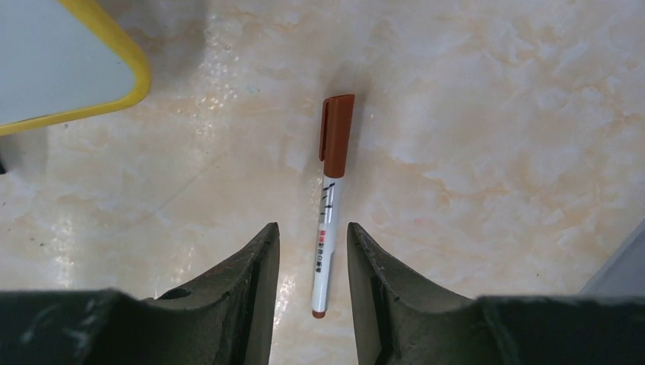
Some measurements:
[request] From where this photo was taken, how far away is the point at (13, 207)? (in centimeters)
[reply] about 18.5 centimeters
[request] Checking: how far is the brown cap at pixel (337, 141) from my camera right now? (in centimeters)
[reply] about 16.2 centimeters
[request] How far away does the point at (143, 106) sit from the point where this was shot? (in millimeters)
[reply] about 162 millimeters
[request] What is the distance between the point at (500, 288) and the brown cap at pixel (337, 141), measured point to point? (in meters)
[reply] about 0.153 meters
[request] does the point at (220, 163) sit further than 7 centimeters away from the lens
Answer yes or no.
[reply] yes
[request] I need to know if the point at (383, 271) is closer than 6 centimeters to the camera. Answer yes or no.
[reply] no
